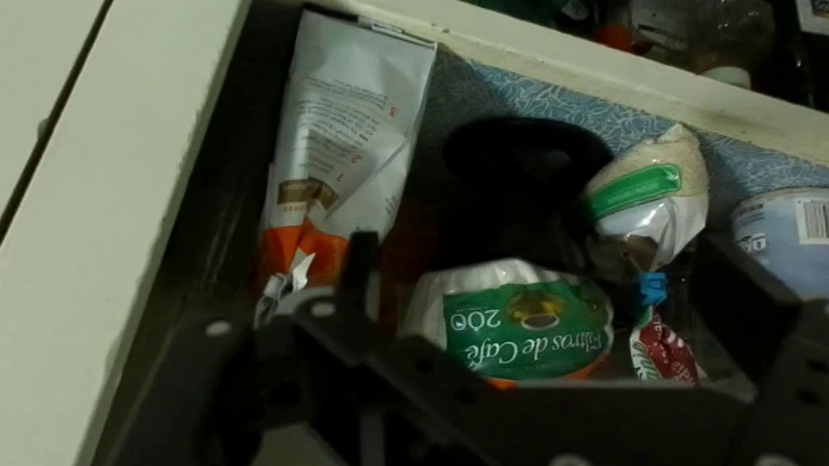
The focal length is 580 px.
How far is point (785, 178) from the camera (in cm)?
38.0
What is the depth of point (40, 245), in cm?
19.2
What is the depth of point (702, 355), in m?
0.377
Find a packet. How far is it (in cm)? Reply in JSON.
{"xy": [347, 120], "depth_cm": 27.0}
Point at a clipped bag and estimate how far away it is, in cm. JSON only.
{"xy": [648, 200], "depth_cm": 35.1}
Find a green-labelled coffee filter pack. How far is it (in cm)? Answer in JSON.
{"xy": [530, 327], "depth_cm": 29.6}
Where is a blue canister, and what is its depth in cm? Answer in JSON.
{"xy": [807, 248], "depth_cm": 37.3}
